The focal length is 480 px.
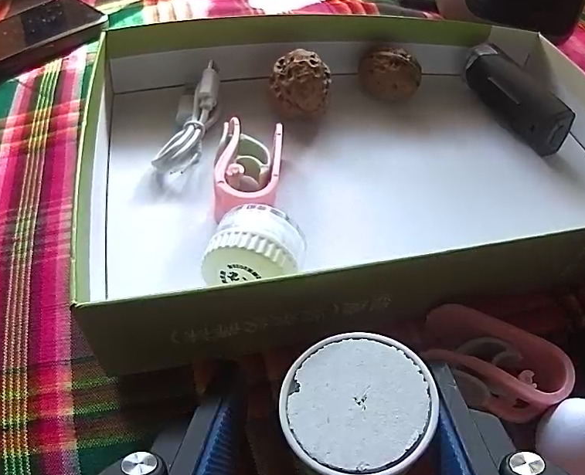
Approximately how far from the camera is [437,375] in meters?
0.103

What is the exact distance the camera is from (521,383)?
0.376 feet

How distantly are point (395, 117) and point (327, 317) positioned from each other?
12.5cm

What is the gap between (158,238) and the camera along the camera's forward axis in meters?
0.155

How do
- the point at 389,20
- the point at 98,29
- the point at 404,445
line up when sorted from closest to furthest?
the point at 404,445 → the point at 389,20 → the point at 98,29

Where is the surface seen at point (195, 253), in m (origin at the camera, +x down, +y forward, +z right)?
(0.005, 0.153, -0.032)

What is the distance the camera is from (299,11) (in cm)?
29.1

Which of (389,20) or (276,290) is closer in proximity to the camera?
(276,290)

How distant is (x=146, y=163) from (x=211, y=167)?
0.026m

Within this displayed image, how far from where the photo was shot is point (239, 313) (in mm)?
112

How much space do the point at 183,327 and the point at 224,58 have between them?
147mm

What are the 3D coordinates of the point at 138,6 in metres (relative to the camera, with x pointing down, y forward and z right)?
(-0.155, 0.283, -0.106)

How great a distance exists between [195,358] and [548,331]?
11.7cm

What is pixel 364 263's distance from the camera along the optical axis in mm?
110

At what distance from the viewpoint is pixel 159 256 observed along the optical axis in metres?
0.151

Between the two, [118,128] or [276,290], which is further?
[118,128]

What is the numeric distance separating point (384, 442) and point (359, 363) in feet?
0.061

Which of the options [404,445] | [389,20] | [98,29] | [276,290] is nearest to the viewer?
[404,445]

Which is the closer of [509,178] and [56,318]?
[56,318]

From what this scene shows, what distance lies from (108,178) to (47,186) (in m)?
0.027

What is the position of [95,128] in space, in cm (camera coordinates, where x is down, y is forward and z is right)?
(-3.9, 15.7, -7.1)

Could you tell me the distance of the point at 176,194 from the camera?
0.557 feet

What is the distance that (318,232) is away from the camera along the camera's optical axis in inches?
6.48
